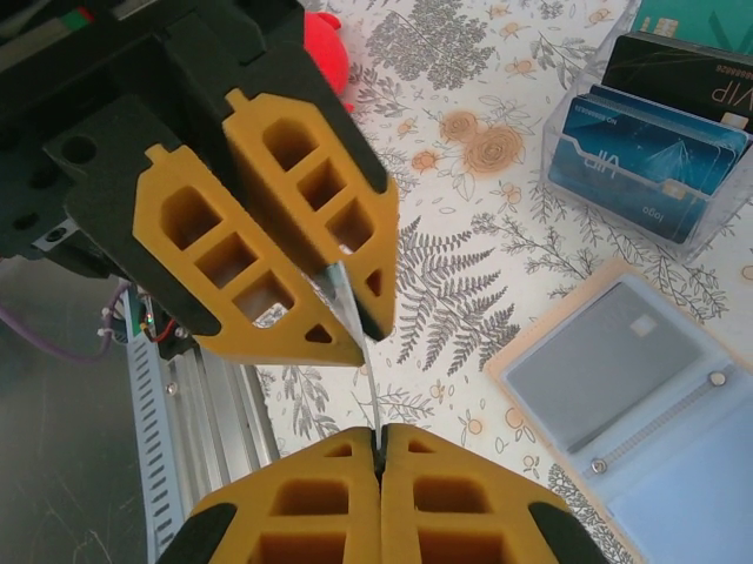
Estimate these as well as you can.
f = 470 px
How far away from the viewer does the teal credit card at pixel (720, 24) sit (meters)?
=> 0.239 meters.
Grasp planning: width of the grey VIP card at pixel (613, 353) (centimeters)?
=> 5.6 centimeters.
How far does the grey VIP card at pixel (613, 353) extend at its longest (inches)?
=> 3.3 inches.
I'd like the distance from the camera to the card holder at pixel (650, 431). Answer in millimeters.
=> 230 millimeters.
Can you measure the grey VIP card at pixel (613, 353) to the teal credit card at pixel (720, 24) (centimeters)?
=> 18.0 centimeters.
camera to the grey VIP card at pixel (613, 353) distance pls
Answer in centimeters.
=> 24.9 centimeters.
